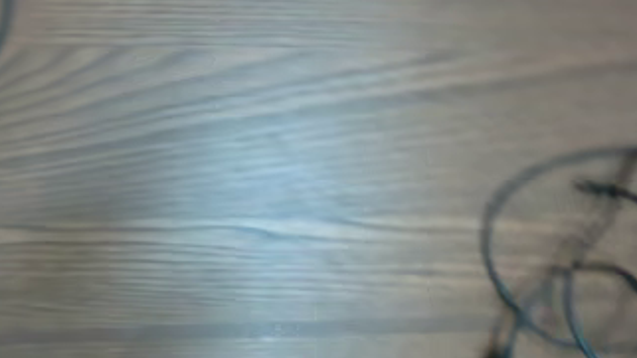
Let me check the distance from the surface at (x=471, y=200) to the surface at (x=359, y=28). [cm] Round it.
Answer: 15 centimetres
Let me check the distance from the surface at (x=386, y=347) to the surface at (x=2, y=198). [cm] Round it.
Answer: 28 centimetres
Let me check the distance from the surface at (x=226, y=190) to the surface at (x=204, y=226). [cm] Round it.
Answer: 3 centimetres
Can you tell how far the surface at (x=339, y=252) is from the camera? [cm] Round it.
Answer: 46 centimetres
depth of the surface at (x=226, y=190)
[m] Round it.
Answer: 0.44 metres
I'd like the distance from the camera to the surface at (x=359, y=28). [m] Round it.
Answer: 0.48 metres
